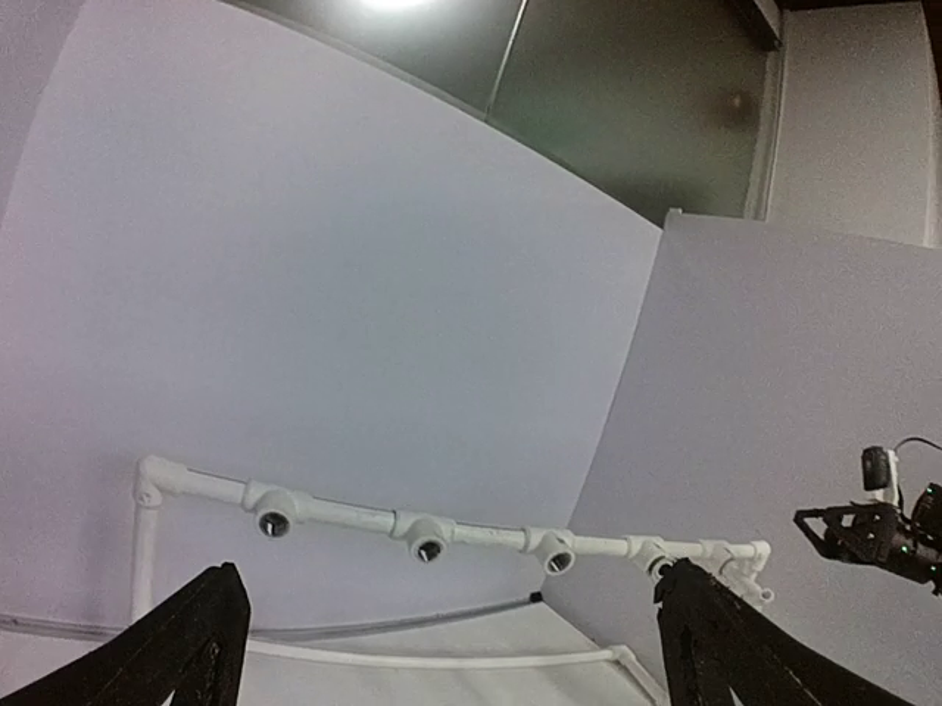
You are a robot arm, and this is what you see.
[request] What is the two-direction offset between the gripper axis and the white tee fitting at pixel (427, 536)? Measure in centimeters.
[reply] The in-plane displacement from the gripper axis to the white tee fitting at pixel (427, 536) amounts to 3.2 cm to the left and 27.6 cm down.
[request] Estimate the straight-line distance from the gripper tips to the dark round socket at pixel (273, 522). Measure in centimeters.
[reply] The dark round socket at pixel (273, 522) sits 37.4 cm from the gripper's fingertips.
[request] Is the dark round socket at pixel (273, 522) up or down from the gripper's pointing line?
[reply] In the end effector's frame, pointing straight at the dark round socket at pixel (273, 522) requires the gripper to move down.
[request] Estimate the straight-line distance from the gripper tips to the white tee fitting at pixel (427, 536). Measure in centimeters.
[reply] The white tee fitting at pixel (427, 536) sits 38.8 cm from the gripper's fingertips.
